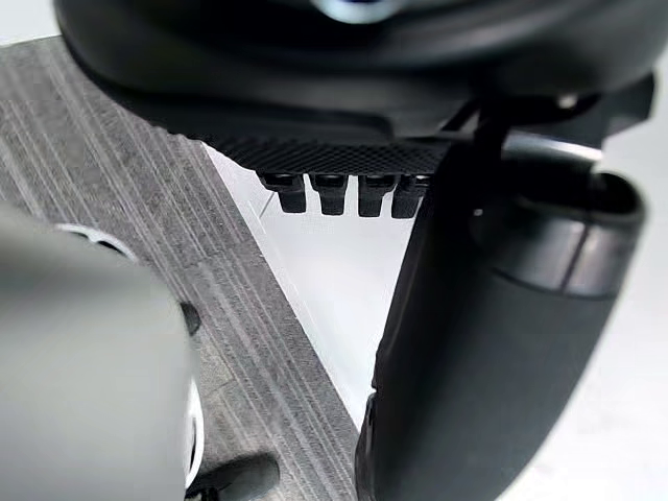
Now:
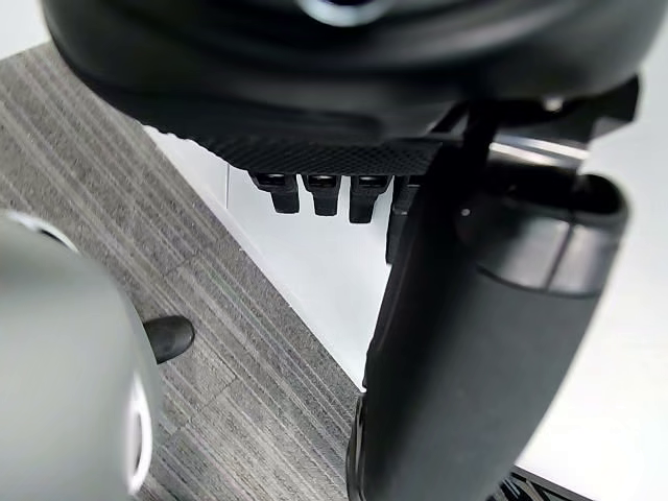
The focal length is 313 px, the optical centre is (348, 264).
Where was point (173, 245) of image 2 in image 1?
[199, 240]
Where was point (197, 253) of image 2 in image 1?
[220, 251]
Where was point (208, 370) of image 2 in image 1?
[208, 366]
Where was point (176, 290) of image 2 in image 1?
[193, 283]
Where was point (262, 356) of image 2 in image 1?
[262, 362]
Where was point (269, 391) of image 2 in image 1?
[262, 398]
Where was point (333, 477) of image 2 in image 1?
[307, 493]
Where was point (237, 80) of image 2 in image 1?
on the gripper
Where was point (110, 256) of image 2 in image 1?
[137, 240]
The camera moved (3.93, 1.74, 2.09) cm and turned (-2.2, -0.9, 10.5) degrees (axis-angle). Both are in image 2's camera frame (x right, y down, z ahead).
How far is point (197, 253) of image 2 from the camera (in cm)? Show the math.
Same point in image 1: (220, 251)
Lens distortion: small
Corrected for the turn = (220, 251) rotated by (2.2, 0.9, -10.5) degrees = (224, 262)
Shift in x = 224 - 197 = 27 px
Pixels from centre = 224 - 348 = -124 px
Depth = (focal length * move right - pixels from centre * move ahead) / shift = (313 * 3.93 - (-124) * 2.09) / 27 = (1230.09 - (-259.16)) / 27 = 1489.25 / 27 = 55.2 cm
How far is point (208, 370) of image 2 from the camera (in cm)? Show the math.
Same point in image 1: (208, 366)
Lens distortion: small
Corrected for the turn = (208, 366) rotated by (2.2, 0.9, -10.5) degrees = (235, 375)
Shift in x = 235 - 208 = 27 px
Pixels from centre = 235 - 348 = -113 px
Depth = (focal length * move right - pixels from centre * move ahead) / shift = (313 * 3.93 - (-113) * 2.09) / 27 = (1230.09 - (-236.17)) / 27 = 1466.26 / 27 = 54.3 cm
